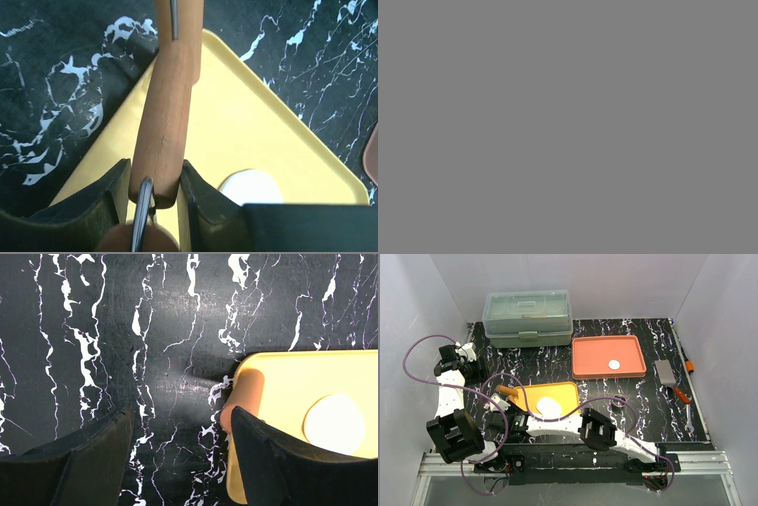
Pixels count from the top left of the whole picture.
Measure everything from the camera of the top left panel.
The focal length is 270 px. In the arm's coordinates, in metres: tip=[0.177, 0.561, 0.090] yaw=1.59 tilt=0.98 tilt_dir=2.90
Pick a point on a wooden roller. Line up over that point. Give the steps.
Wooden roller: at (165, 132)
Spot straight below the gripper: (151, 165)
Gap right in the image ~ -0.002 m
Gap up in the image ~ 0.017 m
Image right, in the arm's axes = (cos(yaw), sin(yaw)) = (cos(1.59), sin(1.59)) = (-0.019, 1.000)
Image up, in the arm's axes = (-sin(yaw), cos(yaw)) = (-1.000, -0.019)
Move = gap right * image right + gap up * image up = -0.002 * (-0.019, 1.000) + 0.017 * (-1.000, -0.019) = (-0.017, -0.002) m
New position = tip + move = (0.177, 0.561) + (-0.017, -0.002) = (0.160, 0.559) m
Distance to move = sqrt((-0.017)**2 + (-0.002)**2) = 0.017 m
Lined up before moving (within 0.02 m)? 0.017 < 0.02, so yes
